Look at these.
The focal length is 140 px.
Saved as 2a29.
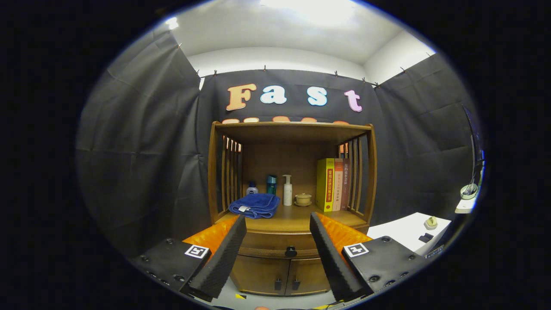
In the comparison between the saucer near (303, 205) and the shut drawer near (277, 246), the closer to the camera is the shut drawer.
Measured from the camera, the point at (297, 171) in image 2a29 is 82.9 cm away.
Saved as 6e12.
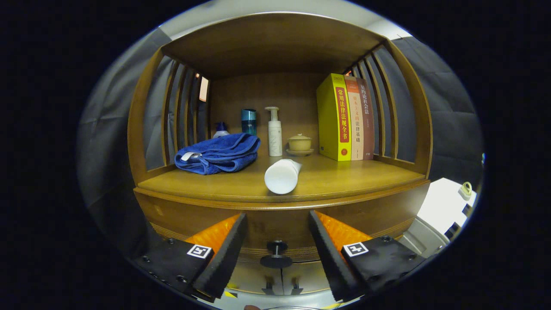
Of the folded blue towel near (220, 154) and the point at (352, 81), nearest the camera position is the folded blue towel near (220, 154).
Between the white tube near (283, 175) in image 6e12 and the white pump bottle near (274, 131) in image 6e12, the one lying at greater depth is the white pump bottle.
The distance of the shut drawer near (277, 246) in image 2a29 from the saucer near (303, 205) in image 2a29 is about 33.8 cm.
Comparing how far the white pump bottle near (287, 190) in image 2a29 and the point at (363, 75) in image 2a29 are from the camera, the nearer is the white pump bottle near (287, 190) in image 2a29.
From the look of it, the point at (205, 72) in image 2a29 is 160.5 cm from the camera.
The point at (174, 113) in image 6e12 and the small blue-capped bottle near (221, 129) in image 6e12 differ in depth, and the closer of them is the point at (174, 113) in image 6e12.
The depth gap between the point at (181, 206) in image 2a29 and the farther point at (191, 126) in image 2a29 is 21.9 cm.
